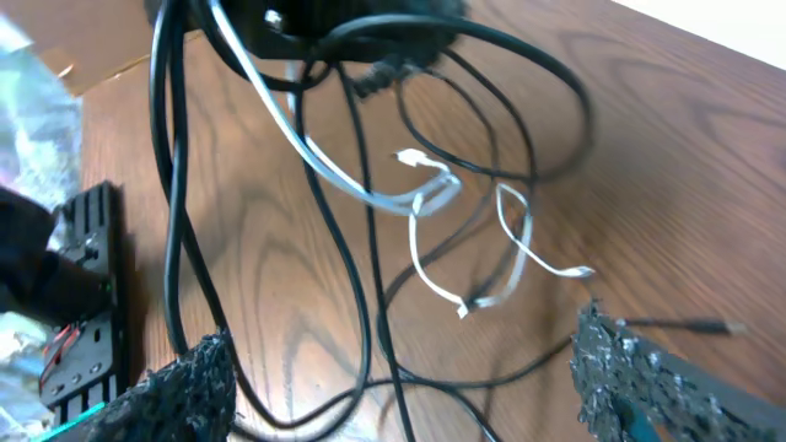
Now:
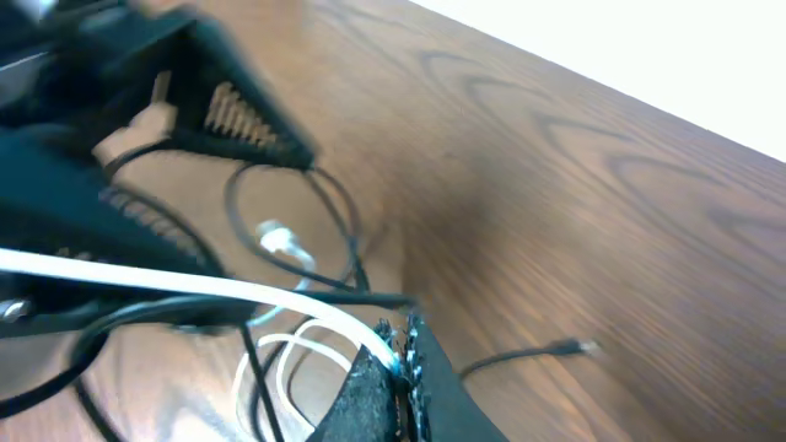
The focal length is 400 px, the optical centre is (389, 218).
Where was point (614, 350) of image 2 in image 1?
[766, 364]
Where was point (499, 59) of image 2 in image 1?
[652, 41]
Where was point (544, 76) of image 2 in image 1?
[708, 61]
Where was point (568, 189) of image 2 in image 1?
[723, 185]
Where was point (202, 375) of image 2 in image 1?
[324, 307]
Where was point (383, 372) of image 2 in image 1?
on the gripper
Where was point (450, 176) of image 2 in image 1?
[583, 158]
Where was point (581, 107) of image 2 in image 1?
[753, 97]
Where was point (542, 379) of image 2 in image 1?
hidden
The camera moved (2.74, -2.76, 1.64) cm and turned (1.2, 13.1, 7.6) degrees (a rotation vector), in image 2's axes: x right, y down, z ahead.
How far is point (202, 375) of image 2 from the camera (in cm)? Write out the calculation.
In image 1: (324, 307)
Lens distortion: small
Without the rotation = (324, 307) rotated by (-1.2, -13.1, -7.6) degrees = (239, 337)
Parallax in y = 337 − 375 = -38 px
Pixels from centre = 337 − 218 = 119 px
Depth = (focal length × move down − pixels from centre × move ahead) / parallax = (400 × (-2.76) − 119 × 1.64) / (-38) = (-1104 − 195.16) / (-38) = -1299.16 / (-38) = 34.2 cm
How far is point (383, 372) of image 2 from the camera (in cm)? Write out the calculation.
In image 1: it moves with the camera, so can't triangulate
Estimated depth ≈ 7.6 cm
